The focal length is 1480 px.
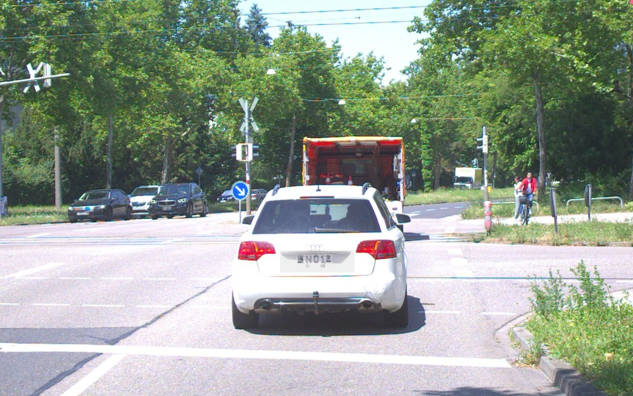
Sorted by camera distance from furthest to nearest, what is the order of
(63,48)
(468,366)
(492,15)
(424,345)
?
(63,48) > (492,15) > (424,345) > (468,366)

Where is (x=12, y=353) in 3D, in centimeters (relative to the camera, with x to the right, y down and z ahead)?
(-267, 136, 1307)

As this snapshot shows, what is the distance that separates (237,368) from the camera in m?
11.9

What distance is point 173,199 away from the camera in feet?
215

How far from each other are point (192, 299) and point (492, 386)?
7864 millimetres

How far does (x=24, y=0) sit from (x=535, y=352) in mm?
59950

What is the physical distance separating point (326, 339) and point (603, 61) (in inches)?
1692

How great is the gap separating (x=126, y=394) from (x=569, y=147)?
222 ft

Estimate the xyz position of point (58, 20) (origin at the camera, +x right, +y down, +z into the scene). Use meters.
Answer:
(-11.94, -8.17, 68.80)

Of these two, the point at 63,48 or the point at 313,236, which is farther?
the point at 63,48

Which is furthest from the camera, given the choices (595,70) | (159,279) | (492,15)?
(492,15)

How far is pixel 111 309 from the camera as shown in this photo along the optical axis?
55.9 ft

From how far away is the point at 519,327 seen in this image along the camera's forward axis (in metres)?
14.9

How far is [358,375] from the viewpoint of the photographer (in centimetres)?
1149

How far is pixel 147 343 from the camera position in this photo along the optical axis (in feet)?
45.6

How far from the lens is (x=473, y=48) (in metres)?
66.2

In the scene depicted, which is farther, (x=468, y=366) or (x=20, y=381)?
(x=468, y=366)

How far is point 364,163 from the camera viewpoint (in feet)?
117

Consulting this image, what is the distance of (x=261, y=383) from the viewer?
1104cm

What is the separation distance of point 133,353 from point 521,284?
25.8ft

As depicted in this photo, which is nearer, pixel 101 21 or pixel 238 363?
pixel 238 363

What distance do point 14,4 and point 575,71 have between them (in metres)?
25.8

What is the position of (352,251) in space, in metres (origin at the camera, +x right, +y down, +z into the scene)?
(0.33, 0.50, 13.75)
